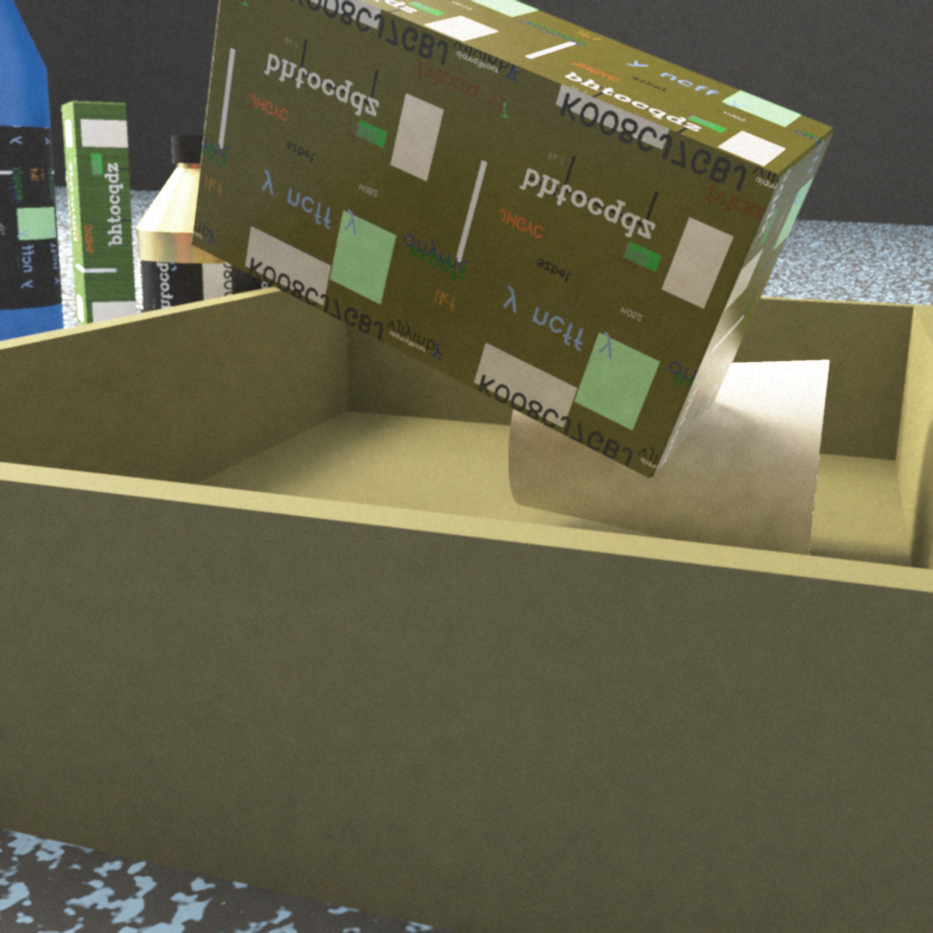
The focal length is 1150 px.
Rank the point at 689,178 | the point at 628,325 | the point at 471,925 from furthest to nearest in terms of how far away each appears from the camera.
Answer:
1. the point at 628,325
2. the point at 689,178
3. the point at 471,925

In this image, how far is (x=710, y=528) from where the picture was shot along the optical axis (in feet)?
1.24

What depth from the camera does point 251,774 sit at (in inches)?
8.38

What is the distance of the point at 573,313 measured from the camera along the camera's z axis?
12.39 inches

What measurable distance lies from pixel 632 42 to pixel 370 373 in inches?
119.82

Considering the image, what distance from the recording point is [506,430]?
58.4cm

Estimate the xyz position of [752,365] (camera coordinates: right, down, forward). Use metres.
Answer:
(0.096, -0.034, 0.384)

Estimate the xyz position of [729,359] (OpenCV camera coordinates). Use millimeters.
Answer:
(80, -33, 352)

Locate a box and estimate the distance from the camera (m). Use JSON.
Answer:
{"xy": [100, 210], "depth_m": 0.875}

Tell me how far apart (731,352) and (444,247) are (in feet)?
0.31

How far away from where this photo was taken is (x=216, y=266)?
54.2cm

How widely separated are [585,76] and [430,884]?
0.20m

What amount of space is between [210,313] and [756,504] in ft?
0.78

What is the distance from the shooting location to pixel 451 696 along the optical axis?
0.20 m

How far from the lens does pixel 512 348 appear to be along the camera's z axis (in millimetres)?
329

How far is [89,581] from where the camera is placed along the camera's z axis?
0.701ft

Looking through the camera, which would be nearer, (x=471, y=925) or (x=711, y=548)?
(x=711, y=548)

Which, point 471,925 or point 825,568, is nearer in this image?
point 825,568
